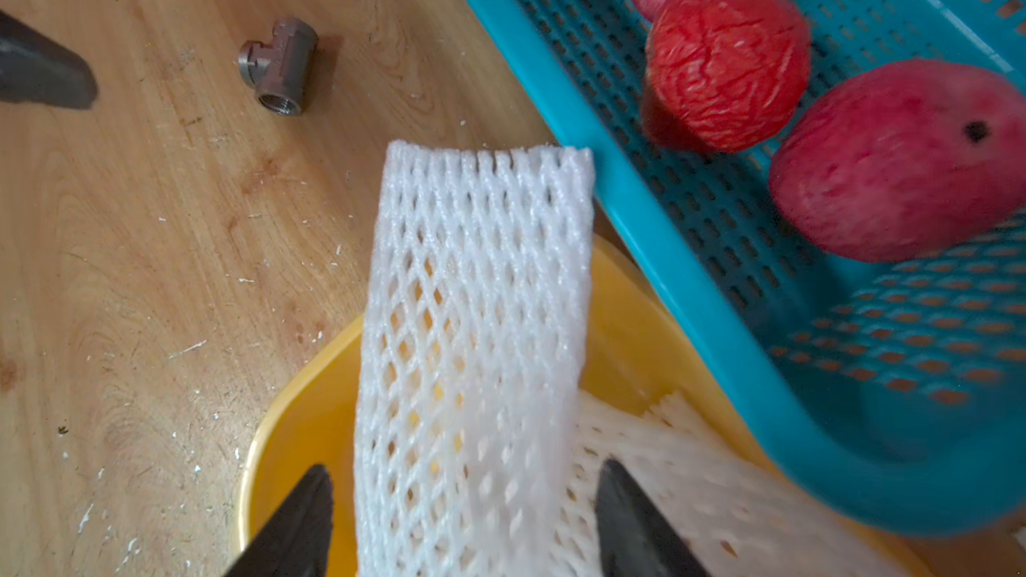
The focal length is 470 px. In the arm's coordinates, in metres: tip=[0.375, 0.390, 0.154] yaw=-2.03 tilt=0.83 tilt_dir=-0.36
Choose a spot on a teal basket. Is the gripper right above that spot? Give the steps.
Teal basket: at (929, 384)
Where the gripper would land: (482, 469)
Gap right in the image ≈ 0.128 m
Gap up in the image ≈ 0.021 m
Image right, in the arm's axes = (cos(yaw), sin(yaw)) = (cos(-2.03), sin(-2.03)) = (-0.443, -0.896)
Image up, in the arm's axes = (-sin(yaw), cos(yaw)) = (0.896, -0.443)
Move = gap right × image right + gap up × image up = 0.128 × (-0.443, -0.896) + 0.021 × (0.896, -0.443) = (-0.038, -0.124) m
Goal = tip + move = (0.375, 0.390) + (-0.038, -0.124) = (0.337, 0.266) m
Distance to move = √((-0.038)² + (-0.124)²) = 0.130 m
Lined up (within 0.02 m)? 0.130 ≥ 0.02, so no
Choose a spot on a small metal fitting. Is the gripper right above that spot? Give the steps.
Small metal fitting: at (273, 67)
Where the gripper would land: (482, 469)
Gap right in the image ≈ -0.122 m
Gap up in the image ≈ 0.183 m
Image right, in the arm's axes = (cos(yaw), sin(yaw)) = (cos(-2.03), sin(-2.03)) = (-0.443, -0.896)
Image up, in the arm's axes = (-sin(yaw), cos(yaw)) = (0.896, -0.443)
Move = gap right × image right + gap up × image up = -0.122 × (-0.443, -0.896) + 0.183 × (0.896, -0.443) = (0.218, 0.028) m
Goal = tip + move = (0.375, 0.390) + (0.218, 0.028) = (0.593, 0.418) m
Distance to move = √(0.218² + 0.028²) = 0.220 m
Lined up (within 0.02 m)? 0.220 ≥ 0.02, so no
